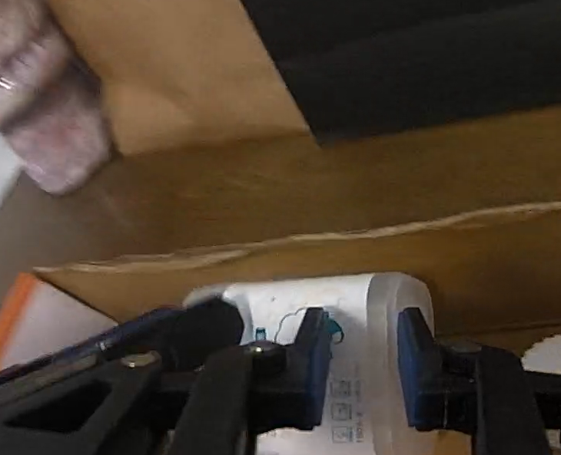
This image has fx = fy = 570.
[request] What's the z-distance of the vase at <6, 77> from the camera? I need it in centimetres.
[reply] 42.8 cm
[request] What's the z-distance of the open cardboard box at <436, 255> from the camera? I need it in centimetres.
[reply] 19.6 cm
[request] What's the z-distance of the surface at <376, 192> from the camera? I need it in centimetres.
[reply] 31.6 cm
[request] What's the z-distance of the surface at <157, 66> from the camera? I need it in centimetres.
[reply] 40.9 cm
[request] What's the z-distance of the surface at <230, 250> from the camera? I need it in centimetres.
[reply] 23.2 cm
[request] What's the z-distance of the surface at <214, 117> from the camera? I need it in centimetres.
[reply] 41.5 cm
